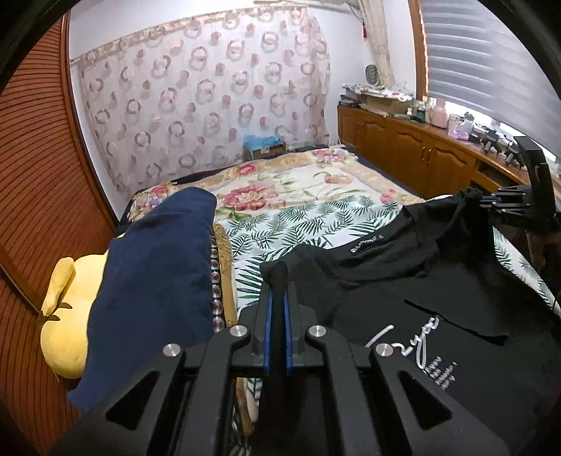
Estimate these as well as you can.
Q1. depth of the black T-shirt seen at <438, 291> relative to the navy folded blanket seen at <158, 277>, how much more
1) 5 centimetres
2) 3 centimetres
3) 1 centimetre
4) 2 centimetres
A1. 2) 3 centimetres

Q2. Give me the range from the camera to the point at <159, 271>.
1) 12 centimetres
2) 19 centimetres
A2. 2) 19 centimetres

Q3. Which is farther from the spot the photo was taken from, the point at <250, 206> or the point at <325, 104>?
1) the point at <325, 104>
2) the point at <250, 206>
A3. 1) the point at <325, 104>

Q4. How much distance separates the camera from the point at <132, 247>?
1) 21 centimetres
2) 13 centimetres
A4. 1) 21 centimetres

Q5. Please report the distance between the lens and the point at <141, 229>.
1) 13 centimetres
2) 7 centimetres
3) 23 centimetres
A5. 3) 23 centimetres

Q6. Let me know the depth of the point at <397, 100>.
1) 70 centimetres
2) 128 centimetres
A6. 2) 128 centimetres

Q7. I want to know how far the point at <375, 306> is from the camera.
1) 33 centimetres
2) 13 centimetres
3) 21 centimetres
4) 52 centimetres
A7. 3) 21 centimetres

